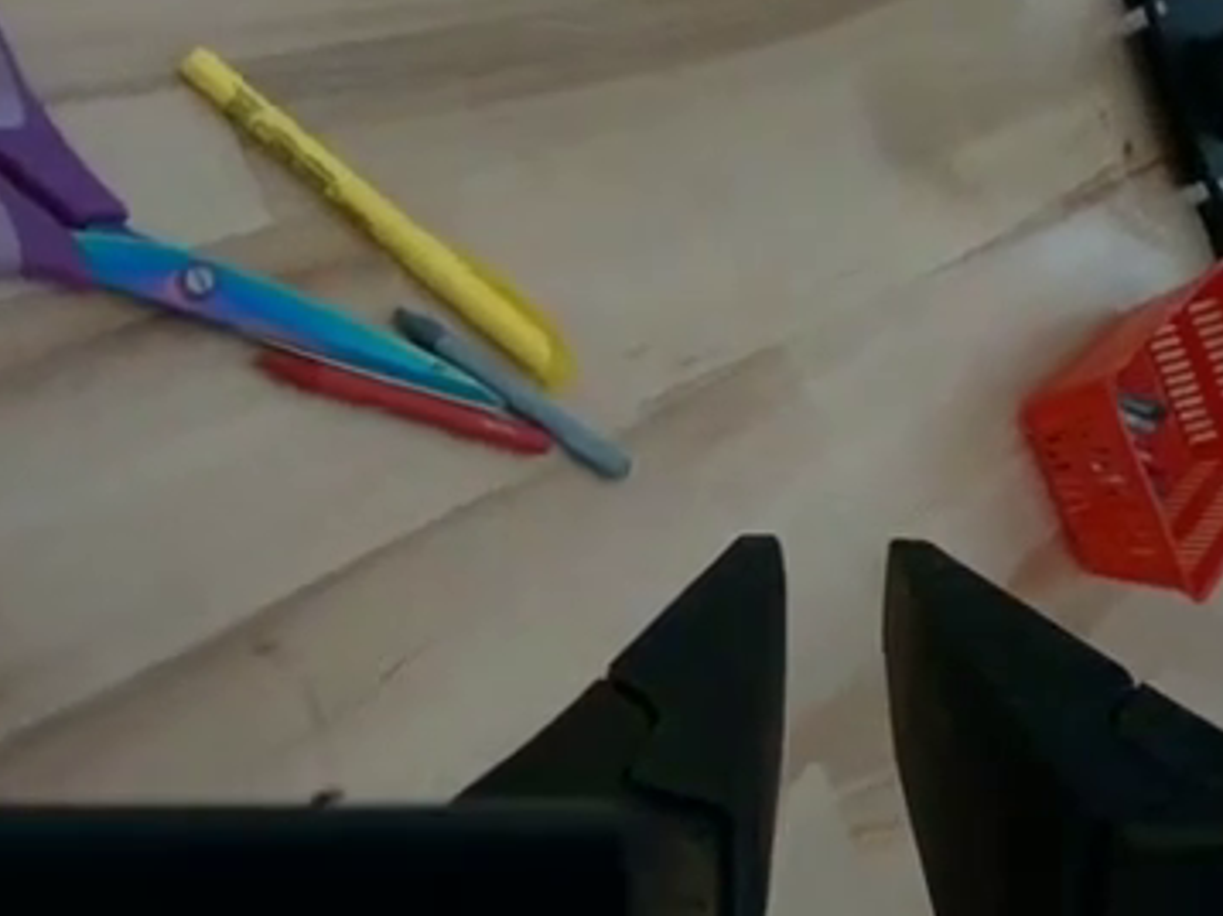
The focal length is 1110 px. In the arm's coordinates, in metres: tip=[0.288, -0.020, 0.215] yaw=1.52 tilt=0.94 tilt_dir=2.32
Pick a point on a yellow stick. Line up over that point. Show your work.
Yellow stick: pixel (370, 213)
Spot straight below the gripper: (148, 660)
Gap right in the image ≈ 0.039 m
Gap up in the image ≈ 0.125 m
Image right, in the arm's axes = (cos(yaw), sin(yaw)) = (cos(1.52), sin(1.52)) = (0.051, 0.999)
Image up, in the arm's axes = (-sin(yaw), cos(yaw)) = (-0.999, 0.051)
Move = gap right · image right + gap up · image up = 0.039 · (0.051, 0.999) + 0.125 · (-0.999, 0.051) = (-0.123, 0.045) m
Goal = tip + move = (0.288, -0.020) + (-0.123, 0.045) = (0.165, 0.025) m
Distance to move = √((-0.123)² + 0.045²) = 0.131 m
Lined up before the move (within 0.02 m)? 0.131 ≥ 0.02, so no
